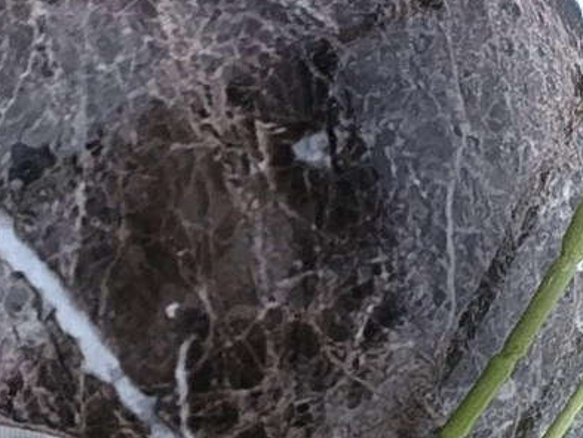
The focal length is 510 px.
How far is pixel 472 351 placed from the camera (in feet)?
0.395

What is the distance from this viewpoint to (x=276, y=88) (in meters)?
0.099

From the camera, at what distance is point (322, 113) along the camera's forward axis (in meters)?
0.103

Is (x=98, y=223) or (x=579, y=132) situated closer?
(x=98, y=223)

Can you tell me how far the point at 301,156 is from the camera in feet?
0.334

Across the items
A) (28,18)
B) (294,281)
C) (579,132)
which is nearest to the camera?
(28,18)

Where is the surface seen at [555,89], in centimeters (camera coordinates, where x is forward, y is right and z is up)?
(12.3, 7.2, 3.4)

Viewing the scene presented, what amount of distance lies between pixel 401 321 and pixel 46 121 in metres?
0.086

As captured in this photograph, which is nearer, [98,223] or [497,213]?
[98,223]

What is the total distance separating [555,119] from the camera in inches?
4.87

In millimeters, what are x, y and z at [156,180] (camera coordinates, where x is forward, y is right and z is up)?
(93, -25, 7)

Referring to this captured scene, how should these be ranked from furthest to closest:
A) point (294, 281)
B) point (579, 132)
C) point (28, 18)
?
point (579, 132) > point (294, 281) > point (28, 18)

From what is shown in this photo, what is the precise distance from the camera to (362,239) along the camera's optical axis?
108 mm

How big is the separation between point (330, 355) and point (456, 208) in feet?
0.145

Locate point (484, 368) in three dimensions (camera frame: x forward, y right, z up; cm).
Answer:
(11.4, 4.7, -3.6)

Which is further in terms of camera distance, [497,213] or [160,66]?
[497,213]

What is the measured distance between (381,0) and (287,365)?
3.22 inches

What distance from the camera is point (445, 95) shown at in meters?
0.112

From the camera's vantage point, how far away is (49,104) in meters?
0.086

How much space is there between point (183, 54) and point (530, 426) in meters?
0.136

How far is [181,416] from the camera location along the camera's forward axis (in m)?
0.098

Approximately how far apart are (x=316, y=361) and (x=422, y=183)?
4.5 centimetres

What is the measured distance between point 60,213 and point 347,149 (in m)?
0.059
